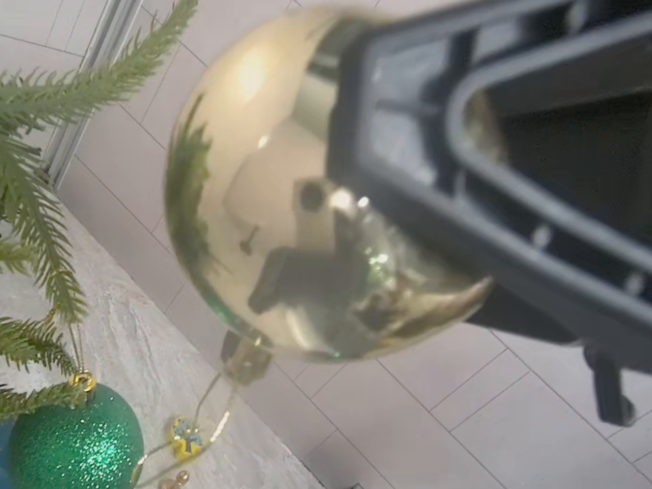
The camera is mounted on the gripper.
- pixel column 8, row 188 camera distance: 14.5 centimetres
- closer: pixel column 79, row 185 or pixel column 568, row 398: pixel column 568, row 398
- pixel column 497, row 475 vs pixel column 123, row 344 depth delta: 11.0 centimetres
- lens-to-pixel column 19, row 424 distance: 16.2 centimetres
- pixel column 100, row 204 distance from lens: 76.9 centimetres
